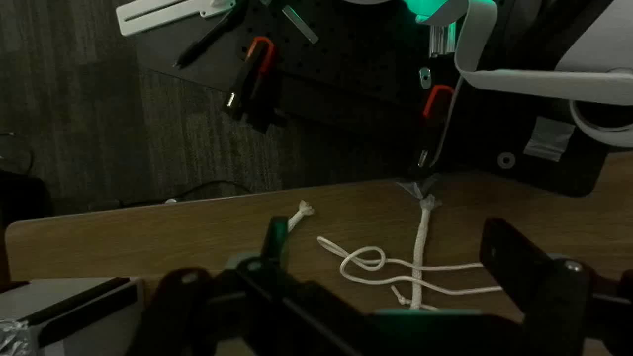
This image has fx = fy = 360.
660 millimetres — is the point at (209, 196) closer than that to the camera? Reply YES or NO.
NO.

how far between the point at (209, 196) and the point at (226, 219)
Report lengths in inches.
Approximately 33.9 inches.

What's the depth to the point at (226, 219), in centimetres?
Approximately 60.5 centimetres.

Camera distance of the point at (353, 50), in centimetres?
Approximately 44.9 centimetres.

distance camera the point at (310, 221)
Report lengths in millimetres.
Approximately 574 millimetres.

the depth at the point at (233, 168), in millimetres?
Approximately 1400 millimetres.

